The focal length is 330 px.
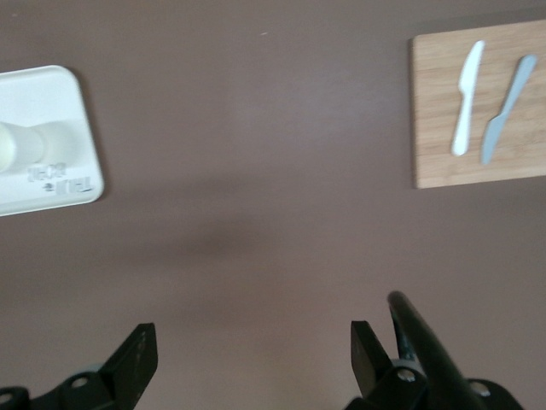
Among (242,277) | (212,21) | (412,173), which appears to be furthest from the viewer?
(242,277)

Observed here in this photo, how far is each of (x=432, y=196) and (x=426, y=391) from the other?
52.6 cm

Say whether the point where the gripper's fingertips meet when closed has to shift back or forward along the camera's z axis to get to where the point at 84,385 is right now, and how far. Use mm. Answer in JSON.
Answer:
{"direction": "back", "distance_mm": 62}

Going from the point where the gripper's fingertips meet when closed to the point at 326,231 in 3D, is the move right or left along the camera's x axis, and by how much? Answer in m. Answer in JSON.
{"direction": "right", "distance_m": 0.100}

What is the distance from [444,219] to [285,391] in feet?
1.460

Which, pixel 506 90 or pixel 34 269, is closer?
pixel 506 90

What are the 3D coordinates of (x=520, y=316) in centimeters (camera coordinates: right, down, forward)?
(46.0, 20.6, 61.2)

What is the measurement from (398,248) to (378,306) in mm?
116

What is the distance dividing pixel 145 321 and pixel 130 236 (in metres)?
0.167

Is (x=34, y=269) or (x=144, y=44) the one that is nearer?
(x=144, y=44)

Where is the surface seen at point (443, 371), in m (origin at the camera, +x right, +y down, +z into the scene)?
(0.050, 0.049, 0.096)

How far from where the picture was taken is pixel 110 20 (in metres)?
0.507

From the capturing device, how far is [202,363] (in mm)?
633

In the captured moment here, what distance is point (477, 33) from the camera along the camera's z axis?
50.3 centimetres

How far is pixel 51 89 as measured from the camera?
1.717 ft

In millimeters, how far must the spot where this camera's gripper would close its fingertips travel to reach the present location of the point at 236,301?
460

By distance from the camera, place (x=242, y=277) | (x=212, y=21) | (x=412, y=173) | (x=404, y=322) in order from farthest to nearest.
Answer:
(x=242, y=277) > (x=412, y=173) > (x=212, y=21) > (x=404, y=322)

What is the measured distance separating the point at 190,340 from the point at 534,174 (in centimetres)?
67.4

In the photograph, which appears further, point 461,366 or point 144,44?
point 461,366

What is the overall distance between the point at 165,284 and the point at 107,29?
430mm

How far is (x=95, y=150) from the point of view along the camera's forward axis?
21.56 inches

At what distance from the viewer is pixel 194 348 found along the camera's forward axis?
62.6 centimetres

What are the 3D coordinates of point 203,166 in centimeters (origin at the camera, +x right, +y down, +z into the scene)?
(-12.0, -6.6, 55.5)

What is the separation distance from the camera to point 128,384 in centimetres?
12.0

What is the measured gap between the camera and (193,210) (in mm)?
570

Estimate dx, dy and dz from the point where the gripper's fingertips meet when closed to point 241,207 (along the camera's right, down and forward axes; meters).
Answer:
(-0.046, -0.057, 0.405)

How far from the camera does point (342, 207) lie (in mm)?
569
